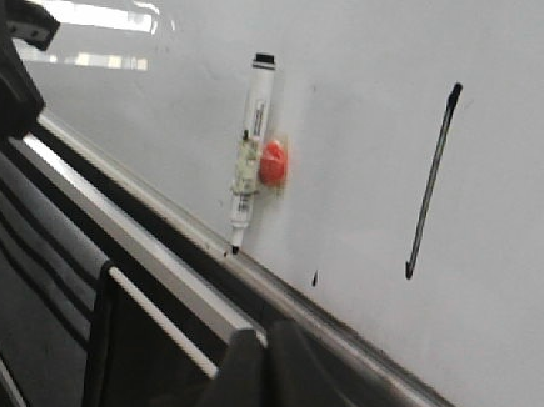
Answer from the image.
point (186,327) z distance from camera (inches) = 20.2
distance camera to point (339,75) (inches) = 14.0
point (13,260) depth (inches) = 32.0
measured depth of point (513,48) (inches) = 10.9
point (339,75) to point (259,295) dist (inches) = 6.3
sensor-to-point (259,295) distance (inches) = 16.7
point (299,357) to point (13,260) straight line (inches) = 31.4
